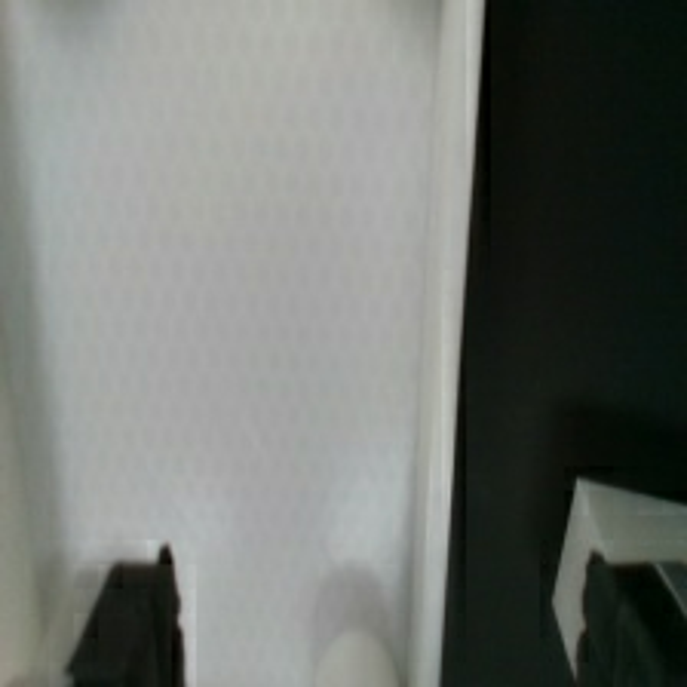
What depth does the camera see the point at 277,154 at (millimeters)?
151 millimeters.
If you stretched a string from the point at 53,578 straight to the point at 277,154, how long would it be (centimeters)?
12.7 centimeters.
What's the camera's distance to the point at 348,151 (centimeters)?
15.1 centimeters.
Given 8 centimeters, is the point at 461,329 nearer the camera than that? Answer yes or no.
No.
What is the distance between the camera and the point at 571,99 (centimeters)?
15.0 centimeters.
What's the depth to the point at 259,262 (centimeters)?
15.9 centimeters.
